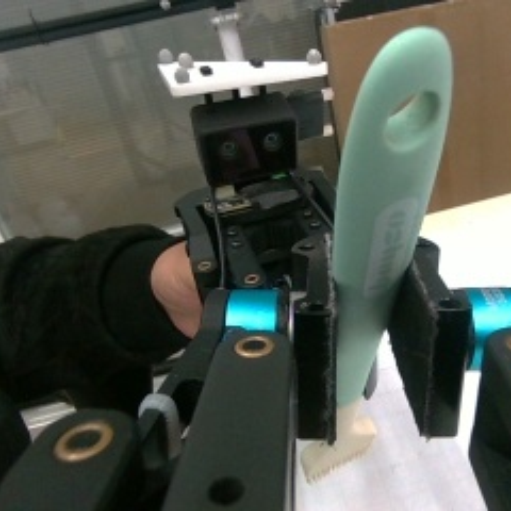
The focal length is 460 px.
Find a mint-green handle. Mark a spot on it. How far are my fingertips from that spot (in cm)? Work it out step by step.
Where the fingertips would meet: at (349, 281), depth ≈ 11.2 cm
Mint-green handle: at (418, 62), depth ≈ 7.0 cm
Ahead = object depth - fingertip depth = 7.0 - 11.2 = -4.2 cm
Right of the fingertips ≈ 0.7 cm
Down from the fingertips ≈ -3.6 cm
Distance = sqrt(ahead^2 + right^2 + down^2) = sqrt((-4.2)^2 + 0.7^2 + (-3.6)^2) = 5.6 cm
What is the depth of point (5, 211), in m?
2.375
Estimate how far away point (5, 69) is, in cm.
213.1
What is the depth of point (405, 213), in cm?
8.5
